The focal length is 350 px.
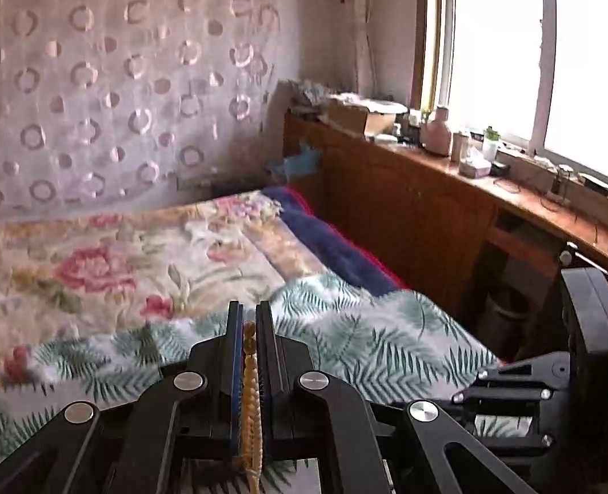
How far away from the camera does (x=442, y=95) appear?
1.850 m

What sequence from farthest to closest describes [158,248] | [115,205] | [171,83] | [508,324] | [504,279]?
1. [115,205]
2. [171,83]
3. [504,279]
4. [508,324]
5. [158,248]

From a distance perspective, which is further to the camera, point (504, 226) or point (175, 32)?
point (175, 32)

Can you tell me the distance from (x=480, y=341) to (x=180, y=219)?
1.495 m

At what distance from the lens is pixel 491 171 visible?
57.03 inches

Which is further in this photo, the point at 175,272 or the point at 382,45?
the point at 382,45

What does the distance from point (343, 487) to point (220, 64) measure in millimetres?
2140

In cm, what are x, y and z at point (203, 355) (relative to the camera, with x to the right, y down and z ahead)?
(-2.7, 3.1, 9.2)

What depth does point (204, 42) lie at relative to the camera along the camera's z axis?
1.704 metres

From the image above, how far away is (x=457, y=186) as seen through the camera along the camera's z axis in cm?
136.0

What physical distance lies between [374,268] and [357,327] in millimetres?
663

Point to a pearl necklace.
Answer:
(252, 407)

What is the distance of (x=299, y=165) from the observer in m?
1.943

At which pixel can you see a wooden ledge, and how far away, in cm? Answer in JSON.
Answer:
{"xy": [451, 173], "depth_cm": 140.1}

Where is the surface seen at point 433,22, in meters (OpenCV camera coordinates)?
(0.807, -1.262, 1.640)

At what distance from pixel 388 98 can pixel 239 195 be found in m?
1.183

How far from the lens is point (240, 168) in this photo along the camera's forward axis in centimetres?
220.2

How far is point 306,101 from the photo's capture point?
6.870 ft

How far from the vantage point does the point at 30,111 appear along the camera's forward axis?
1326 mm
